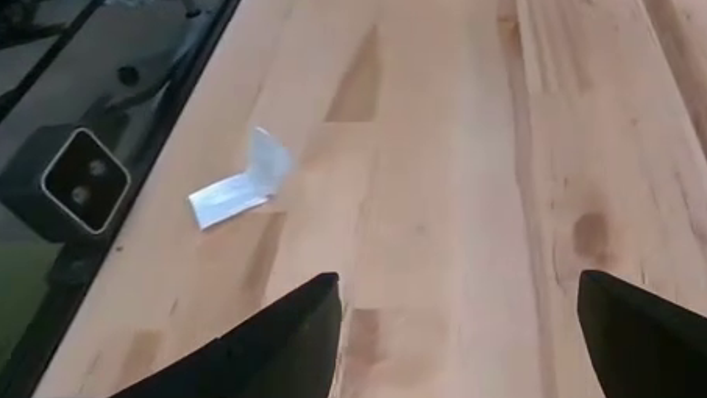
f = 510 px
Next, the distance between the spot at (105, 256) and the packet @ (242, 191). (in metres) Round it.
Around 0.08 metres, point to point.

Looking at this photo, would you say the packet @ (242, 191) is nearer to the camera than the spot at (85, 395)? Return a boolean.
False

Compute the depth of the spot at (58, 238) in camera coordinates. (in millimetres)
Approximately 276 millimetres.

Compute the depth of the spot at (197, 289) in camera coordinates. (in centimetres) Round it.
That's 26 centimetres.

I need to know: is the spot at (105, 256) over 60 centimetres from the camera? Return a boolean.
False

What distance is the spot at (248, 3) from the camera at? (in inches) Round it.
The camera is 17 inches from the spot at (248, 3).

